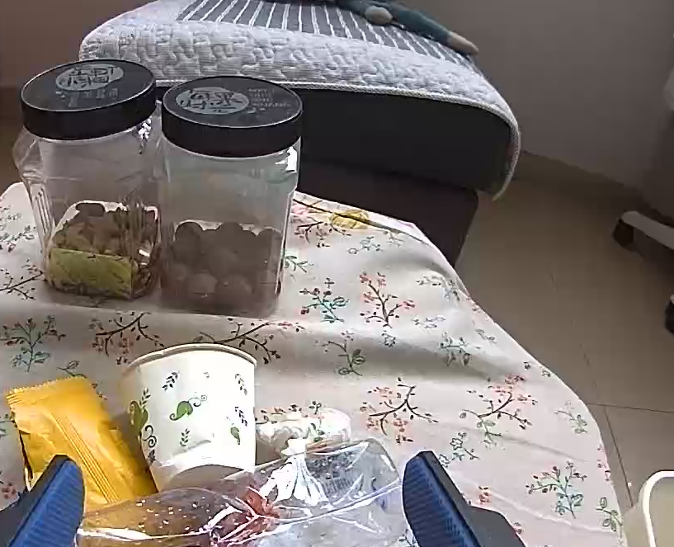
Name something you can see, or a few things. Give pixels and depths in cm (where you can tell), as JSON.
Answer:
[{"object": "crushed plastic bottle", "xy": [245, 520]}, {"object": "floral tablecloth", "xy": [419, 364], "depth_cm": 37.9}]

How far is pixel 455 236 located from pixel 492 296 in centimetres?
24.7

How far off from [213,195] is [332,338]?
0.432ft

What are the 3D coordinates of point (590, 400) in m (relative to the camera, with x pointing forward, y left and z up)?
(0.770, -0.437, -0.197)

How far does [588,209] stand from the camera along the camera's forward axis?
1320 mm

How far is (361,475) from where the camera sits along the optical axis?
0.753 feet

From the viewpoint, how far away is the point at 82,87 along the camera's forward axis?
0.29 meters

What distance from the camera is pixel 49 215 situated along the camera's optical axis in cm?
31.5

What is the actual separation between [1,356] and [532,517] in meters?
0.39

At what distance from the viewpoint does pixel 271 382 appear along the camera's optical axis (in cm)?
34.3

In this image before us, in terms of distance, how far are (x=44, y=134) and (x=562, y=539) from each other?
427 mm

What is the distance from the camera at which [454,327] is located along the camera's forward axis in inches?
16.35

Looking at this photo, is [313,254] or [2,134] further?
[2,134]

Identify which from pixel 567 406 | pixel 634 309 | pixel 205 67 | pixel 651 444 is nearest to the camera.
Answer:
pixel 567 406

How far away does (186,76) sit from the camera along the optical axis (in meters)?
0.56

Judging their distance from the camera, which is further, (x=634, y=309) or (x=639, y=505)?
(x=634, y=309)

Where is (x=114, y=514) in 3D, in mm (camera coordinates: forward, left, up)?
(189, 95, -105)

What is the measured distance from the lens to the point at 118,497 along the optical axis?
0.757ft
